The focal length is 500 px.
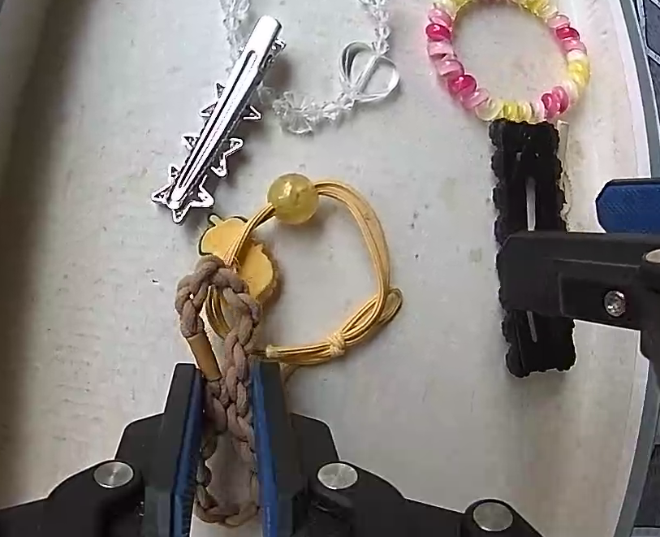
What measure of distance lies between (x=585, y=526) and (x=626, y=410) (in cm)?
4.5

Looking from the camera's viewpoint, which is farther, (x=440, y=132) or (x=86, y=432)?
(x=440, y=132)

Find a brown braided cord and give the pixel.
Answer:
(234, 344)

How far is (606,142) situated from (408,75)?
0.278ft

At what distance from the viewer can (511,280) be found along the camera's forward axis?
0.402ft

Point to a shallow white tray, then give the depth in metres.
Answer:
(31, 149), 0.124 metres

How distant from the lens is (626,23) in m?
0.15

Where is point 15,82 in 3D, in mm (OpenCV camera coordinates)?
(-87, -53, 115)

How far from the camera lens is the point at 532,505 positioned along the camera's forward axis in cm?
15.6

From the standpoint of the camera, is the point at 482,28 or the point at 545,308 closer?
the point at 545,308

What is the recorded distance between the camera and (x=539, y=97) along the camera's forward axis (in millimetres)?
167

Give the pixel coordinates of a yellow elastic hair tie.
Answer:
(354, 263)

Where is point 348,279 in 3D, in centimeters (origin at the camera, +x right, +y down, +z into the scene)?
(0.5, 0.3, 14.3)

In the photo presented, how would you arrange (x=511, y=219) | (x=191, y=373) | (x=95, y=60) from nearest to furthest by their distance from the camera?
(x=191, y=373)
(x=95, y=60)
(x=511, y=219)

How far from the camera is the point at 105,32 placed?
132 mm

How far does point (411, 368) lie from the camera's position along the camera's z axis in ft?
0.48

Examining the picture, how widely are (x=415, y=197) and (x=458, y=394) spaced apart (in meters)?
0.06

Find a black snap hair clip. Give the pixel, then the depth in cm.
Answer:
(530, 214), 15.4 cm

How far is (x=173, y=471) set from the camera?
7.8 cm

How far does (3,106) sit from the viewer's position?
0.11 m

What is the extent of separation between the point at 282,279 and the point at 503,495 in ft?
0.35
